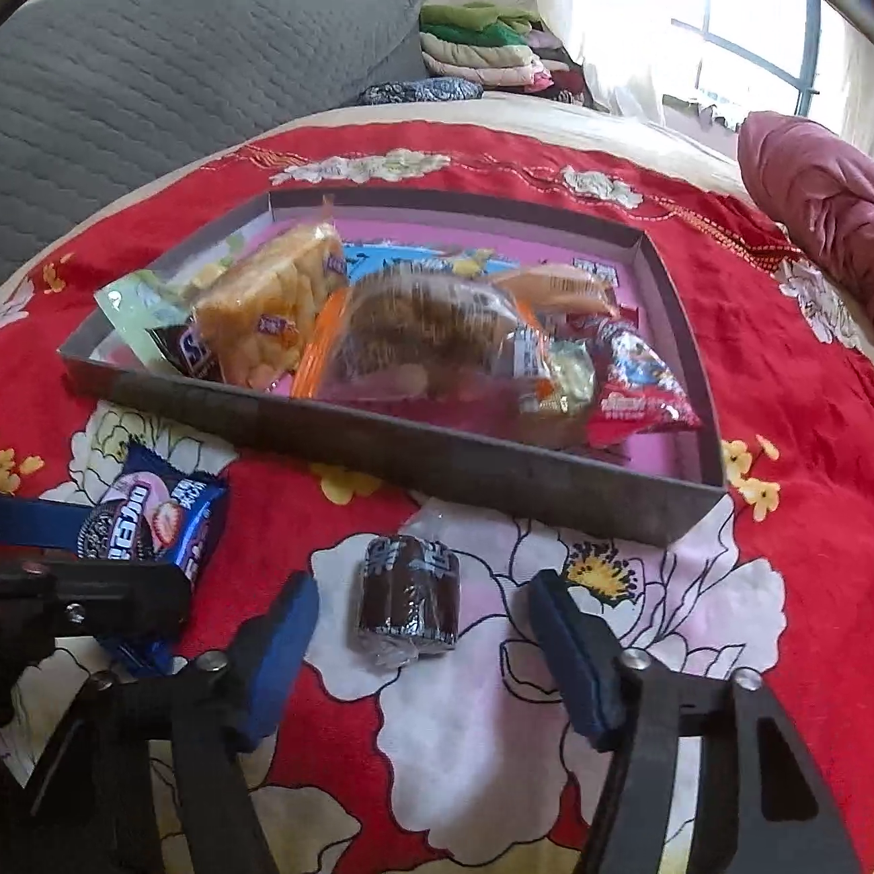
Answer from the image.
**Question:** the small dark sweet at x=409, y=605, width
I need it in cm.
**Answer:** 3 cm

